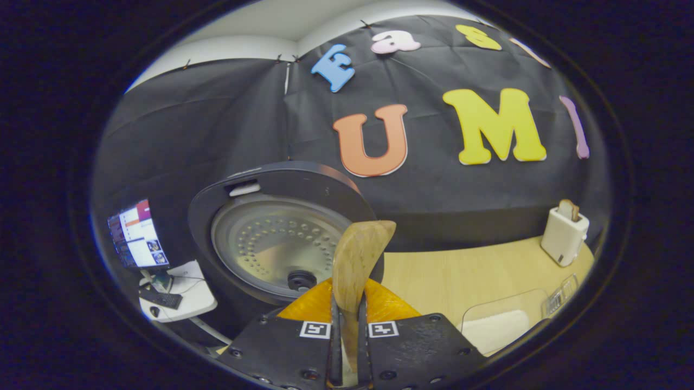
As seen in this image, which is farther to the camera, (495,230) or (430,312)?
(495,230)

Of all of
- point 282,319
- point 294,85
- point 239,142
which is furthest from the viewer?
point 294,85

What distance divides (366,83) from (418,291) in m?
0.903

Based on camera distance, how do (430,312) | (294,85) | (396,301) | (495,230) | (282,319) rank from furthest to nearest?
(294,85) → (495,230) → (430,312) → (396,301) → (282,319)

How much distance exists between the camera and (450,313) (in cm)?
26.9

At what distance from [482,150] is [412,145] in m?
0.260

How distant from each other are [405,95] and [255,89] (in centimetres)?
79.4

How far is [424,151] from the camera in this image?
548 mm

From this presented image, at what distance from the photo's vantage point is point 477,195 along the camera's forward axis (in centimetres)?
46.7

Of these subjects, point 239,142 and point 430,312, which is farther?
point 239,142

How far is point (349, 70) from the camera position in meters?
0.616

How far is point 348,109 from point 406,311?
0.791 m

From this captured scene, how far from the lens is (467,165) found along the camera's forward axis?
1.546 ft

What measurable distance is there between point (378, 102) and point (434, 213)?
53.4cm

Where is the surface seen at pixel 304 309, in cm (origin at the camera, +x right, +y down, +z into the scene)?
(-2.6, 7.4, 8.2)

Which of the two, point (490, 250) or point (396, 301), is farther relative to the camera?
point (490, 250)

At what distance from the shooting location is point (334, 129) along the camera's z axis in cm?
72.3

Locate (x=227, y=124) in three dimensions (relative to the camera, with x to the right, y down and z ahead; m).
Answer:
(-0.581, -0.404, 0.608)

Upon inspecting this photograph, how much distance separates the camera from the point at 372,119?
627mm

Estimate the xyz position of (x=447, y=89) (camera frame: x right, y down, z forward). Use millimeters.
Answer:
(353, -448, 425)

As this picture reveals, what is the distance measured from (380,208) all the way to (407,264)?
0.877 feet

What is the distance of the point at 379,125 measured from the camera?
2.025 ft

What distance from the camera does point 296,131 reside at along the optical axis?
78.0cm
